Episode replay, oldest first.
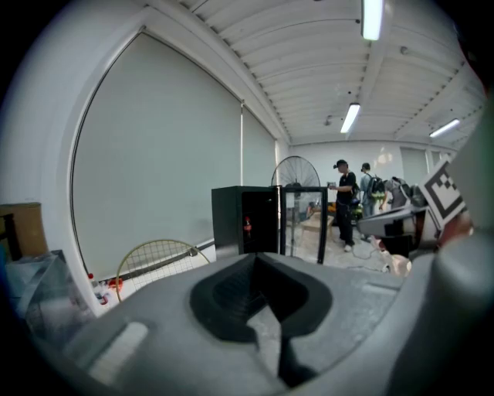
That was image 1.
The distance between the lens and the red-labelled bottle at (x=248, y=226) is 0.862 m.
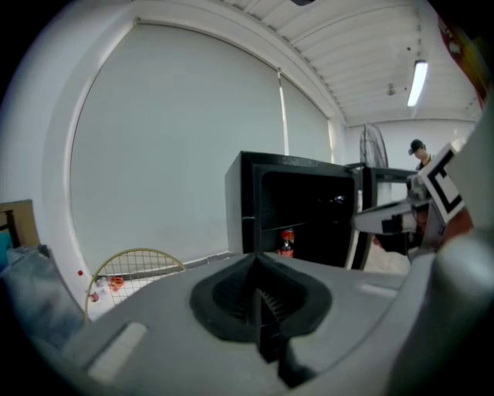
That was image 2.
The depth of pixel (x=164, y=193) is 0.609 m.
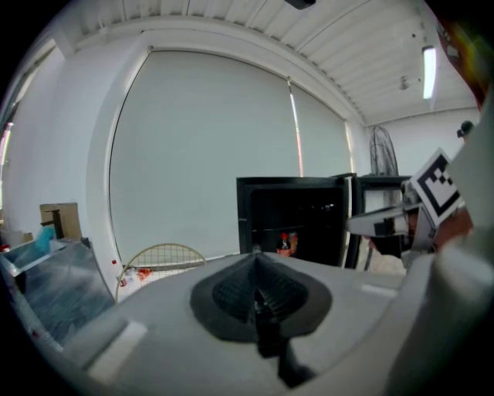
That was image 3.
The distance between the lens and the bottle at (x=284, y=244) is 0.475 m.
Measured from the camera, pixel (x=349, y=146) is 1.937 m away.
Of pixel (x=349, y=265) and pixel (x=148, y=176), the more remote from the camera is pixel (x=148, y=176).
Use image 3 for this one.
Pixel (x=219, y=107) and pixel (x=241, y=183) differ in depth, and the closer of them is pixel (x=241, y=183).
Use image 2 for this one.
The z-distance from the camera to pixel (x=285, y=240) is 0.400 m.
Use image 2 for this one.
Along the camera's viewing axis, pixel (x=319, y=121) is 1.822 m out.
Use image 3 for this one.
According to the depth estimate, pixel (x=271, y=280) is 0.083 m from the camera.
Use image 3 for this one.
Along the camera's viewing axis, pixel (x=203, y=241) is 0.857 m out.
